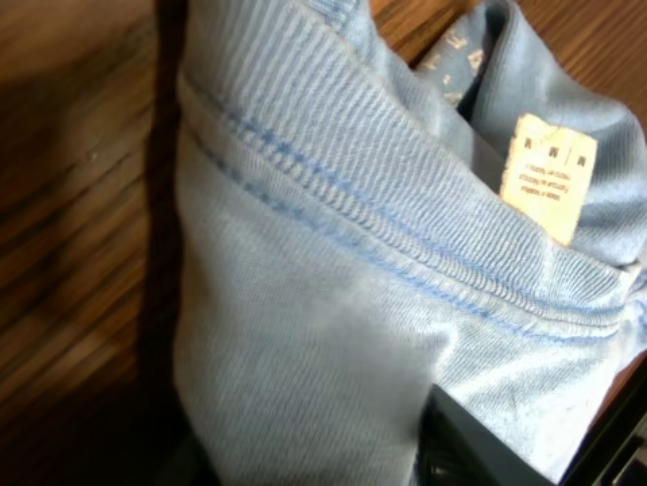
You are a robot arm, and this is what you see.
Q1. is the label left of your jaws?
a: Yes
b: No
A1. b: No

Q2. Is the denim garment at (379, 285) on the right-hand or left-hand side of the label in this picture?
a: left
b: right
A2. a: left

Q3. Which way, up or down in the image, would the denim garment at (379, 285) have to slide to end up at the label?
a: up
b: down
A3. a: up

